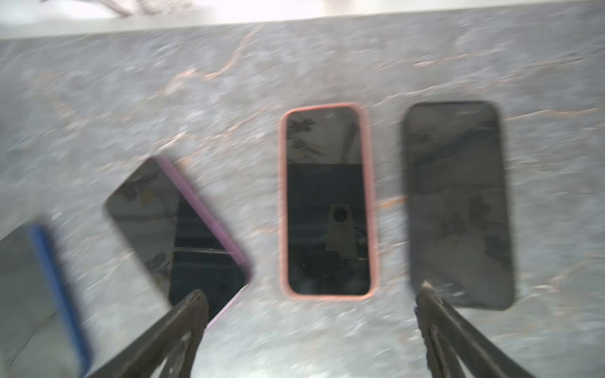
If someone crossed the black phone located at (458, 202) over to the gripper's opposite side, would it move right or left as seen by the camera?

left

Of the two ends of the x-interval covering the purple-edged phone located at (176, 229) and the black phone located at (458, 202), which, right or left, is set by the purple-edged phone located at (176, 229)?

left

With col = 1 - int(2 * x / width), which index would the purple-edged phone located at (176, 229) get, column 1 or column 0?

column 1

